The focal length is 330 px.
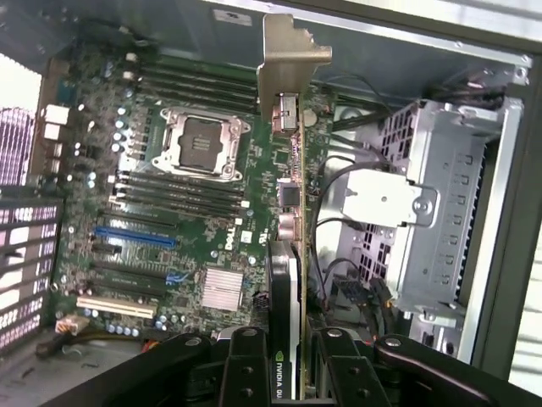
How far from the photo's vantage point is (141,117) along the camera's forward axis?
0.375m

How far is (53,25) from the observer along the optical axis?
29.9 centimetres

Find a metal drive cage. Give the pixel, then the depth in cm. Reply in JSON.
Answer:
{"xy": [440, 220], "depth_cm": 31.0}

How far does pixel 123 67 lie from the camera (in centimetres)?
37.2

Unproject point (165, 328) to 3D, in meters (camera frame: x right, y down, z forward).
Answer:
(-0.119, 0.138, 0.377)

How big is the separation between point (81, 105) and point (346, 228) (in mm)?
333

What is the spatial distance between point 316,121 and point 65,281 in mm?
342

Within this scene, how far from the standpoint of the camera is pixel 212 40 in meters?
0.320

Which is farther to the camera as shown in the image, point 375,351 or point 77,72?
point 77,72

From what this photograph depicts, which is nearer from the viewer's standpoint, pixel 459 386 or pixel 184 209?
pixel 459 386

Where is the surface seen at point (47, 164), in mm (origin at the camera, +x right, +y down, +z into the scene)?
(-242, -47, 359)

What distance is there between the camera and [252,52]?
33.3cm

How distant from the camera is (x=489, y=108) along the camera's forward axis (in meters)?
0.269

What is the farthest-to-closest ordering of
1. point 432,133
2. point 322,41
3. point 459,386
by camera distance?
point 432,133
point 322,41
point 459,386

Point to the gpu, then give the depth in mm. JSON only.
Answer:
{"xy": [292, 246], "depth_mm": 150}

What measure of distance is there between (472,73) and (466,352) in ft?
0.749

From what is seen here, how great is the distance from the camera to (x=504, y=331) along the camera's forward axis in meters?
0.244

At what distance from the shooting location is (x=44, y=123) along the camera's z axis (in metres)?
0.345

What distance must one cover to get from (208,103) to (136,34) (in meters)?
0.098

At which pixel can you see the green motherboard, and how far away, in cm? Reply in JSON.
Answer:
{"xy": [170, 213], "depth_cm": 38.0}

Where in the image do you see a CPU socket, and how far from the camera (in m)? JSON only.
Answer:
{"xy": [199, 144], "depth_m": 0.377}
